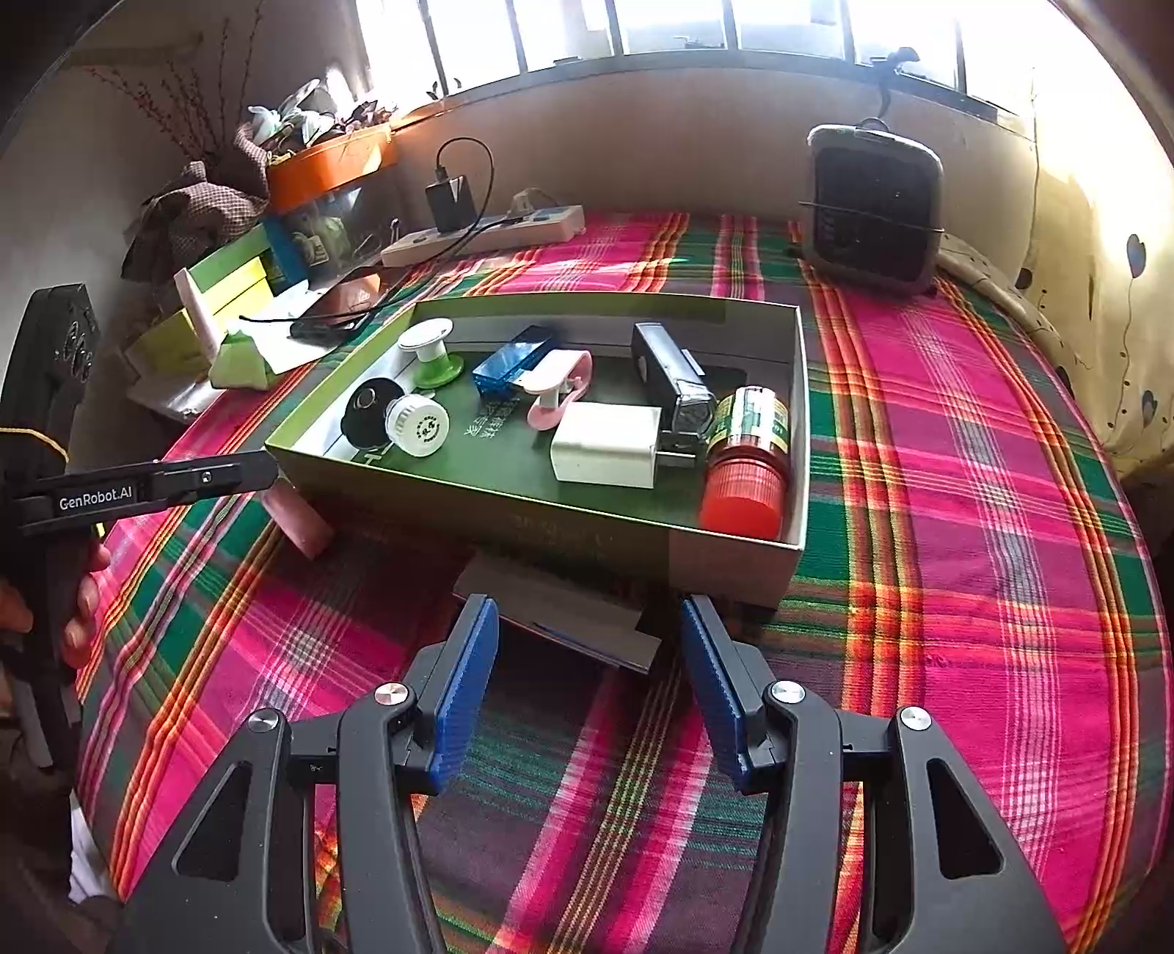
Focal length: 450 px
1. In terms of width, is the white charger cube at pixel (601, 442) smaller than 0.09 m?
Yes
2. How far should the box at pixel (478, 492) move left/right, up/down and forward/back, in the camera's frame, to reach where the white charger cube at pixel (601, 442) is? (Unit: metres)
Right: 0.040 m, up: 0.019 m, forward: 0.027 m
